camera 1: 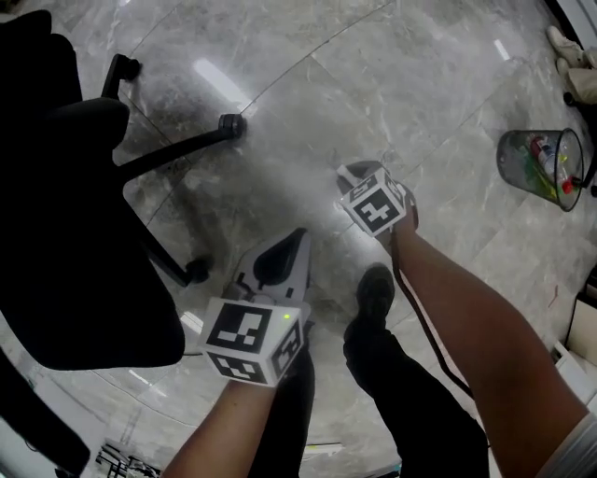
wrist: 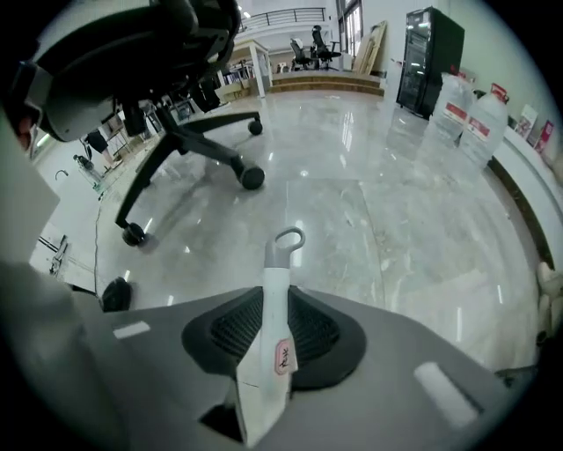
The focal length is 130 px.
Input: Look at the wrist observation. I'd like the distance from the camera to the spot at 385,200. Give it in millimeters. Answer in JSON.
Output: {"answer_mm": 252}
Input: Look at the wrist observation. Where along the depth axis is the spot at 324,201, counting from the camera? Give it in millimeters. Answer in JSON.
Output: {"answer_mm": 275}
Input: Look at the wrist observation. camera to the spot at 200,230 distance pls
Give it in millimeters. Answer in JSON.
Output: {"answer_mm": 283}
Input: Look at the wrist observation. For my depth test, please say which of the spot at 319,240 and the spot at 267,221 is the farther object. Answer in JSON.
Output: {"answer": "spot at 267,221"}
